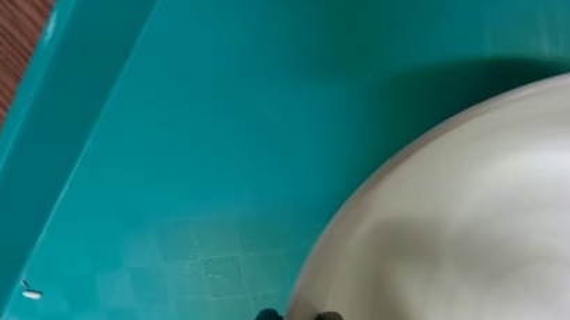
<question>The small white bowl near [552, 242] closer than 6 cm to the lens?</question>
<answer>nope</answer>
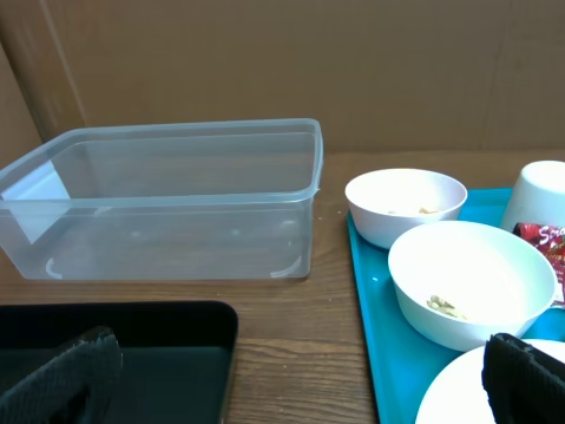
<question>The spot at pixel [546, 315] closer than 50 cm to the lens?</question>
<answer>yep</answer>
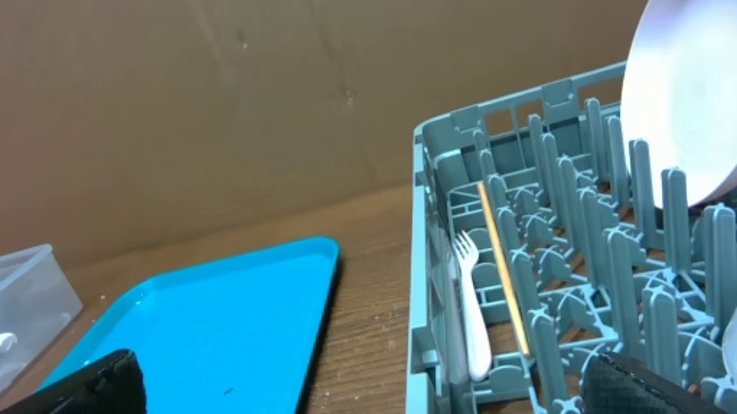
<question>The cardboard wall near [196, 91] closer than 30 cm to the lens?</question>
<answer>nope</answer>
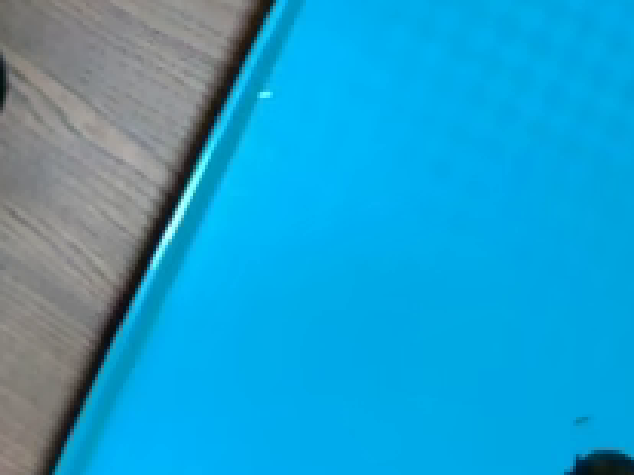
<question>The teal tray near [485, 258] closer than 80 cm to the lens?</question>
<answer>yep</answer>
